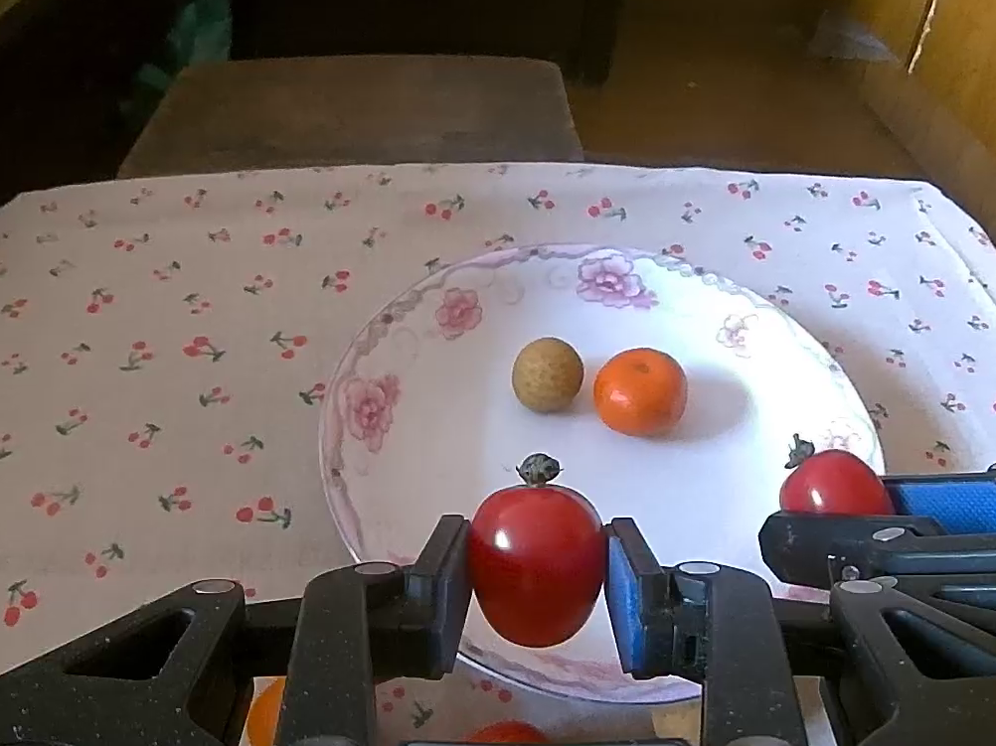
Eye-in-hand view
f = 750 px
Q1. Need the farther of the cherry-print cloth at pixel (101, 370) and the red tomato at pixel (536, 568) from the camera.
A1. cherry-print cloth

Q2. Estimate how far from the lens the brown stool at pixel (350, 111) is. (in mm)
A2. 430

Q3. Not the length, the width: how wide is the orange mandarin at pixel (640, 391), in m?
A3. 0.033

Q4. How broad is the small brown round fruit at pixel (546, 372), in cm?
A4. 2.5

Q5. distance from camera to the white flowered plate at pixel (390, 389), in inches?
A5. 9.9

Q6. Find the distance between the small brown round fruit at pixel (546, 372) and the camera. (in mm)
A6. 259

